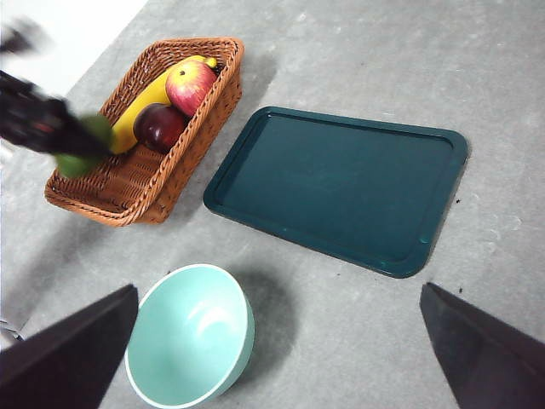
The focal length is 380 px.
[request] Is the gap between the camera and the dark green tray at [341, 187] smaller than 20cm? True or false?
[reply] False.
